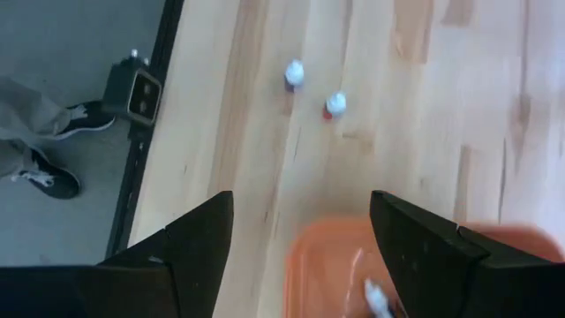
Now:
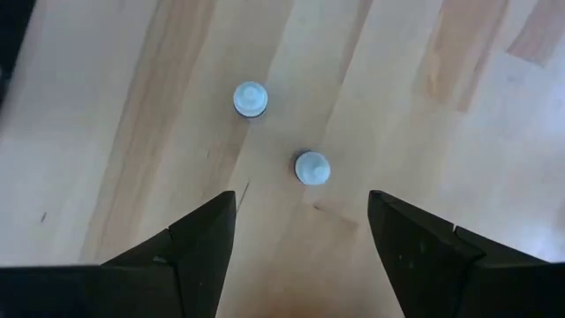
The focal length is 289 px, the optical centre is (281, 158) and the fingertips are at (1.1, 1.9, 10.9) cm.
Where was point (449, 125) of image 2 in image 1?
[417, 73]
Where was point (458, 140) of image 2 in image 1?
[425, 81]
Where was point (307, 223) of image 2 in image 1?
[340, 148]
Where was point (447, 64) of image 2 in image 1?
[405, 37]
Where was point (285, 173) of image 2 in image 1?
[321, 118]
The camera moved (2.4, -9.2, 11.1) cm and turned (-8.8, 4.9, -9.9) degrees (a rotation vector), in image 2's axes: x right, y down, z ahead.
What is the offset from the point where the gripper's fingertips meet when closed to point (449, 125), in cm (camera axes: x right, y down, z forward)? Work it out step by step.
In image 1: (417, 73)
Lens distortion: small
Without the rotation = (417, 73) rotated by (8.8, -4.9, 9.9) degrees = (410, 50)
Shift in y = 50 - 125 = -75 px
Pixels from centre = 50 - 158 = -108 px
Depth = (focal length × move down - pixels from centre × move ahead) / shift = (289 × (-9.2) - (-108) × 11.1) / (-75) = (-2658.8 - (-1198.8)) / (-75) = -1460 / (-75) = 19.5 cm
Right of the camera ≈ 11.5 cm
Down from the camera ≈ -2.2 cm
From the fingertips = (right, down, depth) - fingertips = (11.5, -2.2, 19.5) - (1.1, 1.9, 10.9) = (10.4, -4.1, 8.6) cm
Would closing now pinch that exact spot? no
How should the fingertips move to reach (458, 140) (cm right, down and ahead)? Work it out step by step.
In image 1: (425, 81)
Lens distortion: small
Without the rotation = (425, 81) rotated by (8.8, -4.9, 9.9) degrees = (416, 60)
Shift in y = 60 - 140 = -80 px
Pixels from centre = 60 - 158 = -98 px
Depth = (focal length × move down - pixels from centre × move ahead) / shift = (289 × (-9.2) - (-98) × 11.1) / (-80) = (-2658.8 - (-1087.8)) / (-80) = -1571 / (-80) = 19.6 cm
Right of the camera ≈ 12.2 cm
Down from the camera ≈ -1.2 cm
From the fingertips = (right, down, depth) - fingertips = (12.2, -1.2, 19.6) - (1.1, 1.9, 10.9) = (11.1, -3.1, 8.7) cm
Would closing now pinch that exact spot? no
